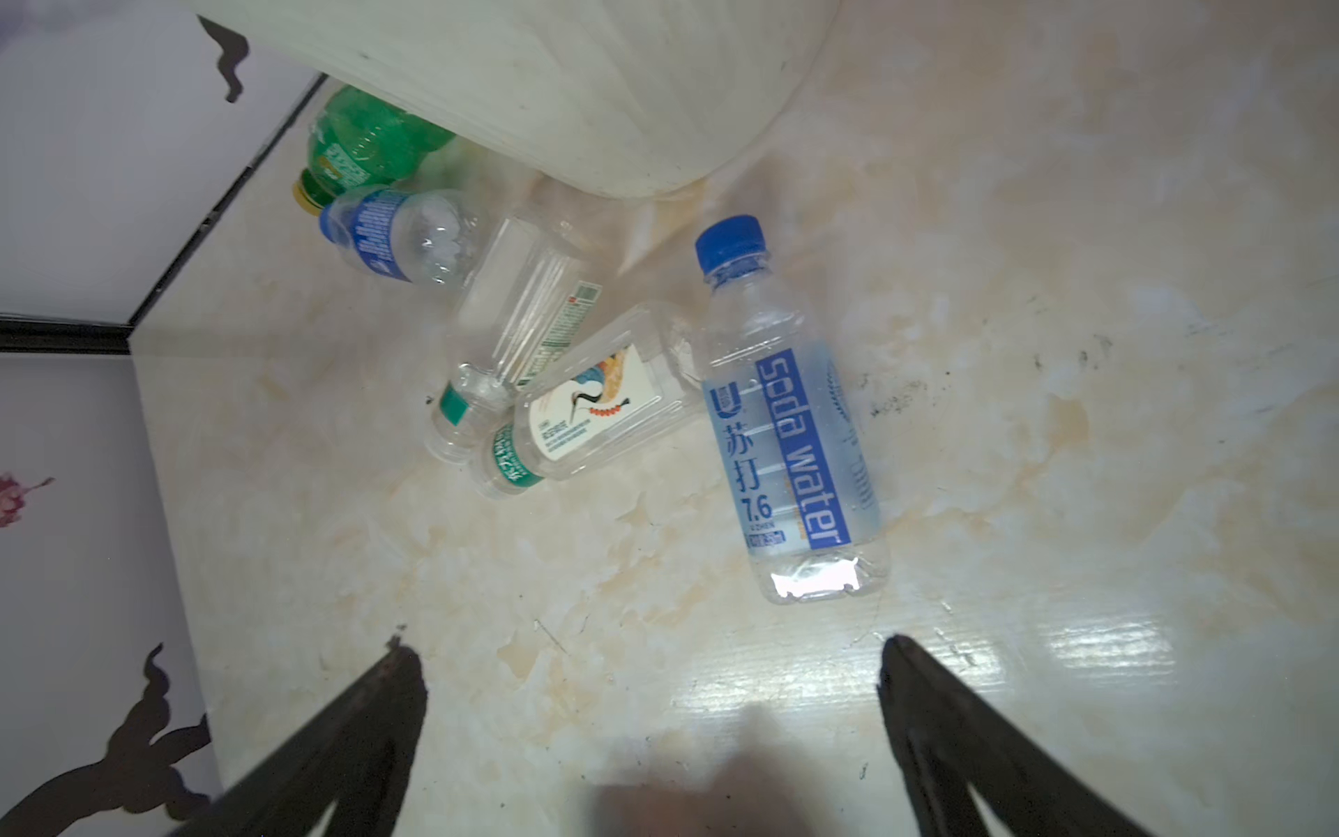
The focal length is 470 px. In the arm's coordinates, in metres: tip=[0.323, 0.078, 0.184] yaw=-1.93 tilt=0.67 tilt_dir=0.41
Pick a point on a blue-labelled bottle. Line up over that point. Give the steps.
Blue-labelled bottle: at (797, 475)
Spot straight below the gripper: (777, 526)
Error right in the image ≈ 0.008 m
Error up in the image ≈ 0.020 m
Image right, in the arm's axes = (cos(yaw), sin(yaw)) = (cos(-1.93), sin(-1.93)) = (-0.352, -0.936)
Image up, in the arm's axes = (-sin(yaw), cos(yaw)) = (0.936, -0.352)
Move = error right × image right + error up × image up = 0.008 × (-0.352, -0.936) + 0.020 × (0.936, -0.352) = (0.016, -0.015) m
New position = tip + move = (0.323, 0.078) + (0.016, -0.015) = (0.339, 0.063) m
Length of the move = √(0.016² + (-0.015)²) = 0.022 m
Lined up before the move (within 0.02 m)? 0.022 ≥ 0.02, so no
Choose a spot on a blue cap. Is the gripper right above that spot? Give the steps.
Blue cap: at (732, 239)
Spot straight below the gripper: (777, 526)
Error right in the image ≈ -0.023 m
Error up in the image ≈ 0.117 m
Image right, in the arm's axes = (cos(yaw), sin(yaw)) = (cos(-1.93), sin(-1.93)) = (-0.352, -0.936)
Image up, in the arm's axes = (-sin(yaw), cos(yaw)) = (0.936, -0.352)
Move = error right × image right + error up × image up = -0.023 × (-0.352, -0.936) + 0.117 × (0.936, -0.352) = (0.118, -0.020) m
New position = tip + move = (0.323, 0.078) + (0.118, -0.020) = (0.441, 0.058) m
Length of the move = √(0.118² + (-0.020)²) = 0.120 m
Lined up (within 0.02 m)? 0.120 ≥ 0.02, so no
